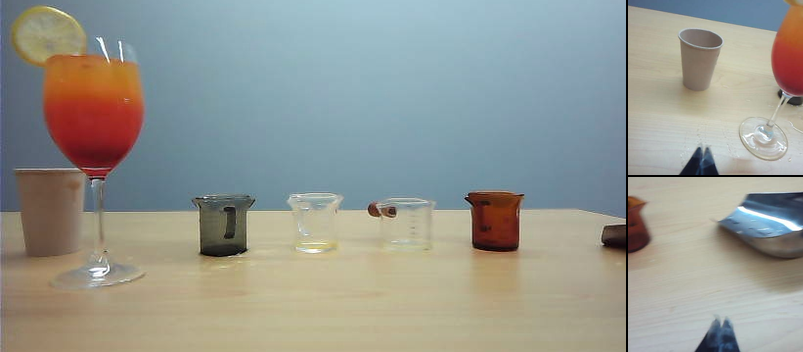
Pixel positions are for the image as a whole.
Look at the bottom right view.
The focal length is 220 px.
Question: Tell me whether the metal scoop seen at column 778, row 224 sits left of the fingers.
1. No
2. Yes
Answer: 1

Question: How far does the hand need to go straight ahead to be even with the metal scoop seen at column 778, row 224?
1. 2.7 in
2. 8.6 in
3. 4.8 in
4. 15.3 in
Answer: 2

